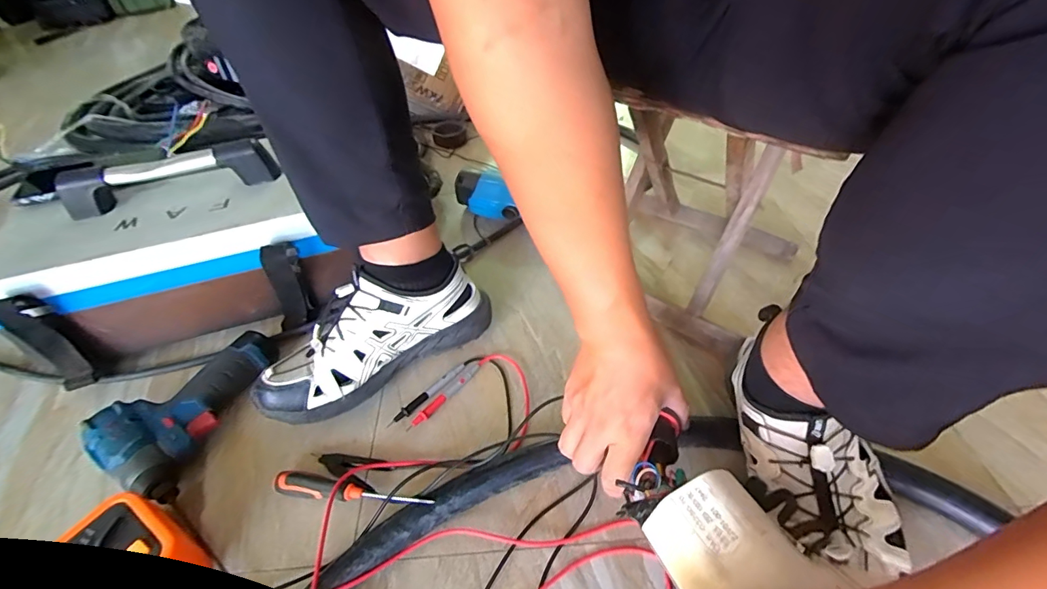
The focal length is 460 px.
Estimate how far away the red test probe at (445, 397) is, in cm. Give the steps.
Endpoints: (410, 427), (480, 360)
True size ≈ 10.9 cm
Size in pixels = sqrt((480 - 410)^2 + (427 - 360)^2) = 97 px
Depth = focal length * true size / size in pixels = 460 * 10.9 / 97 = 51.7 cm
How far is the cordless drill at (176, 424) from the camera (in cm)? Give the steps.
Endpoints: (247, 330), (128, 491)
True size ≈ 22.3 cm
Size in pixels = sqrt((247 - 128)^2 + (491 - 330)^2) = 200 px
Depth = focal length * true size / size in pixels = 460 * 22.3 / 200 = 51.3 cm
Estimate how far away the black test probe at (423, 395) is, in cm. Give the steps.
Endpoints: (389, 425), (466, 364)
True size ≈ 11.3 cm
Size in pixels = sqrt((466 - 389)^2 + (425 - 364)^2) = 98 px
Depth = focal length * true size / size in pixels = 460 * 11.3 / 98 = 53.0 cm
